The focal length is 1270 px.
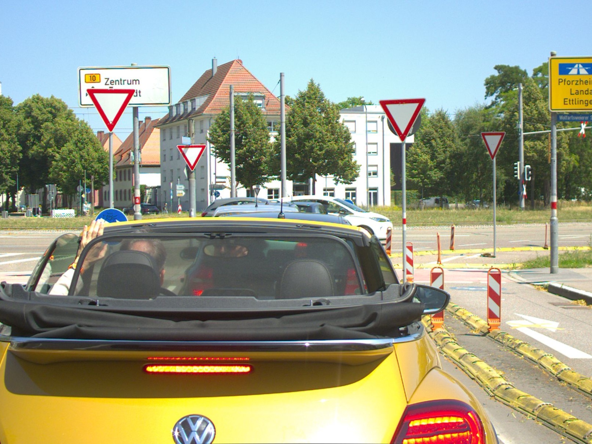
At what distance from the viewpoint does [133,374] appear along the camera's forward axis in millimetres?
3309

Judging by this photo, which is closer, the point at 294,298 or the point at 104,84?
the point at 294,298

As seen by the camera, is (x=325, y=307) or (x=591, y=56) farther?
(x=591, y=56)

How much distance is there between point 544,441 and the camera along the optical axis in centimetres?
814

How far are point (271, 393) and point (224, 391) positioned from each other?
0.45ft

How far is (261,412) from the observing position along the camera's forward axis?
3402 mm

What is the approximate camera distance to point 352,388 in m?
3.49

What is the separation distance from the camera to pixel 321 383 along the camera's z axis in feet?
11.3

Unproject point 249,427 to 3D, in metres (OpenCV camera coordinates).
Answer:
(-0.12, 0.54, 3.32)

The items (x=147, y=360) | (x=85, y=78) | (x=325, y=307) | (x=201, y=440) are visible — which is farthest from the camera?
(x=85, y=78)

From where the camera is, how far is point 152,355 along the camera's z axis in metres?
3.66

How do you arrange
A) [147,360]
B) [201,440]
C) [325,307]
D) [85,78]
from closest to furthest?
[201,440] → [147,360] → [325,307] → [85,78]

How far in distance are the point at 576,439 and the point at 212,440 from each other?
5.32 meters

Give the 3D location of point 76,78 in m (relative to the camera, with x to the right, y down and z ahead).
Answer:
(-4.39, -2.86, 25.37)

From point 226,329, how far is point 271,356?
19 cm

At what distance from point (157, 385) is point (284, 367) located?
0.39 metres

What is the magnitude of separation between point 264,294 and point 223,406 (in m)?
1.23

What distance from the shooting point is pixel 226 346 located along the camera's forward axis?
12.1 feet

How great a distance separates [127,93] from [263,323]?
58.3 ft

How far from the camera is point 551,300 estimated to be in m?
19.9

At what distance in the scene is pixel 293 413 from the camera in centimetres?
344

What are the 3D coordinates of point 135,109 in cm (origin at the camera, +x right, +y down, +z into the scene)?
(-269, -187, 2126)
